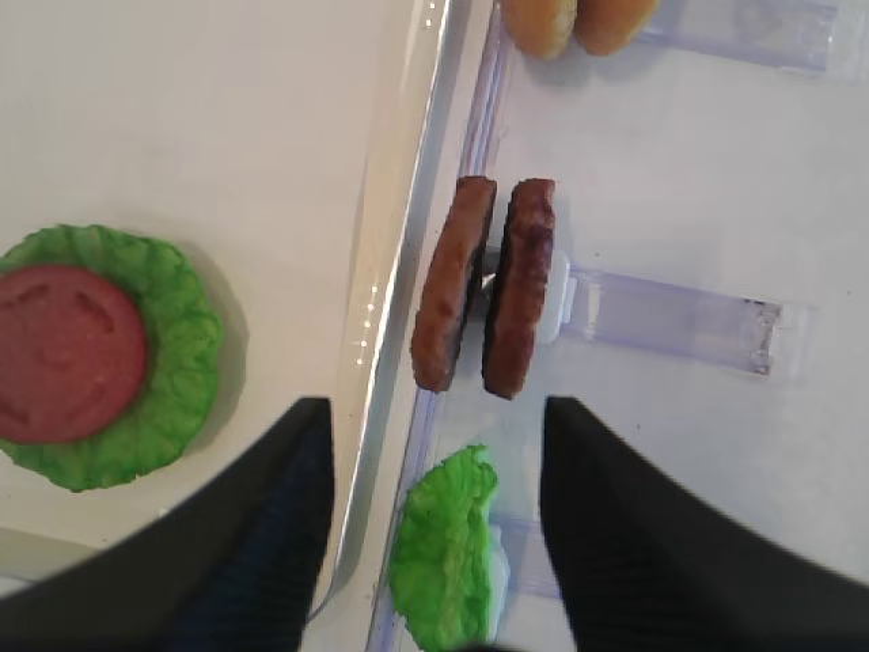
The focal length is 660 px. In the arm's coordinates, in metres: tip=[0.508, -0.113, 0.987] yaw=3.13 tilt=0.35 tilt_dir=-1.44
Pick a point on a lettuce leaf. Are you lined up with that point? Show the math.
Lettuce leaf: pixel (150, 438)
Where the gripper would land: (451, 363)
Error right in the image ≈ -0.138 m
Error up in the image ≈ -0.043 m
Image right, in the arm's axes = (cos(yaw), sin(yaw)) = (cos(3.13), sin(3.13)) = (-1.000, 0.012)
Image up, in the arm's axes = (-sin(yaw), cos(yaw)) = (-0.012, -1.000)
Move = error right · image right + error up · image up = -0.138 · (-1.000, 0.012) + (-0.043) · (-0.012, -1.000) = (0.139, 0.041) m
Target = tip + move = (0.508, -0.113) + (0.139, 0.041) = (0.647, -0.072) m
Distance to move = √(0.139² + 0.041²) = 0.145 m
Lined up (within 0.02 m)? 0.145 ≥ 0.02, so no
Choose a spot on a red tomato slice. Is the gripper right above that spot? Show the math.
Red tomato slice: pixel (74, 347)
Where the gripper would land: (451, 363)
Error right in the image ≈ -0.169 m
Error up in the image ≈ -0.001 m
Image right, in the arm's axes = (cos(yaw), sin(yaw)) = (cos(3.13), sin(3.13)) = (-1.000, 0.012)
Image up, in the arm's axes = (-sin(yaw), cos(yaw)) = (-0.012, -1.000)
Move = error right · image right + error up · image up = -0.169 · (-1.000, 0.012) + (-0.001) · (-0.012, -1.000) = (0.169, -0.001) m
Target = tip + move = (0.508, -0.113) + (0.169, -0.001) = (0.677, -0.114) m
Distance to move = √(0.169² + (-0.001)²) = 0.169 m
Lined up (within 0.02 m)? 0.169 ≥ 0.02, so no
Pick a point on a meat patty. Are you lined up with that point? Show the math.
Meat patty: pixel (454, 277)
Where the gripper would land: (451, 363)
Error right in the image ≈ 0.001 m
Error up in the image ≈ 0.030 m
Image right, in the arm's axes = (cos(yaw), sin(yaw)) = (cos(3.13), sin(3.13)) = (-1.000, 0.012)
Image up, in the arm's axes = (-sin(yaw), cos(yaw)) = (-0.012, -1.000)
Move = error right · image right + error up · image up = 0.001 · (-1.000, 0.012) + 0.030 · (-0.012, -1.000) = (-0.001, -0.030) m
Target = tip + move = (0.508, -0.113) + (-0.001, -0.030) = (0.507, -0.143) m
Distance to move = √((-0.001)² + (-0.030)²) = 0.030 m
Lined up (within 0.02 m)? 0.030 ≥ 0.02, so no
